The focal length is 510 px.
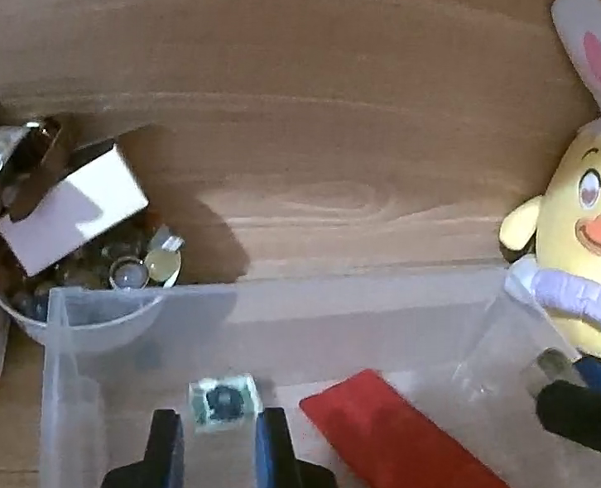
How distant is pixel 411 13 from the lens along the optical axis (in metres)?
0.302

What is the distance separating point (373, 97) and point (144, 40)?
0.151 metres

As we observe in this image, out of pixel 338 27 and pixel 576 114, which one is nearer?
pixel 338 27

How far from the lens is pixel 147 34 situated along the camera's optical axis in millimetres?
263

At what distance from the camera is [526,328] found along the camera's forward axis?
0.912 feet

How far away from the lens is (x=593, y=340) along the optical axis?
32.1cm

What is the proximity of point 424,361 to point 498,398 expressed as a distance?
0.055 m

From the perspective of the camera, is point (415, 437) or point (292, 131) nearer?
point (415, 437)

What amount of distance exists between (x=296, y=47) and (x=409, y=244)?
18.5 centimetres

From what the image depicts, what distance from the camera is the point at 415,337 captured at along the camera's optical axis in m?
0.299

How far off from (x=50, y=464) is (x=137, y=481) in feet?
0.262

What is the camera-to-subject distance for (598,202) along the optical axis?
321 millimetres

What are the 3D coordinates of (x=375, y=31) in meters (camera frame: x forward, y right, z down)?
(0.302, 0.051, -0.135)

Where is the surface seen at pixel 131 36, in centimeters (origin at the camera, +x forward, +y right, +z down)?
(26.0, -9.1, -12.0)

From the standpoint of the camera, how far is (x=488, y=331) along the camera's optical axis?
1.015ft

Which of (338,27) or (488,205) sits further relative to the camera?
(488,205)

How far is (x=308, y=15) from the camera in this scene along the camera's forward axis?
28.5 cm

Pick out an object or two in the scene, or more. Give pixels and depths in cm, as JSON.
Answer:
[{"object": "bin", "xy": [60, 392], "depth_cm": 16.7}]
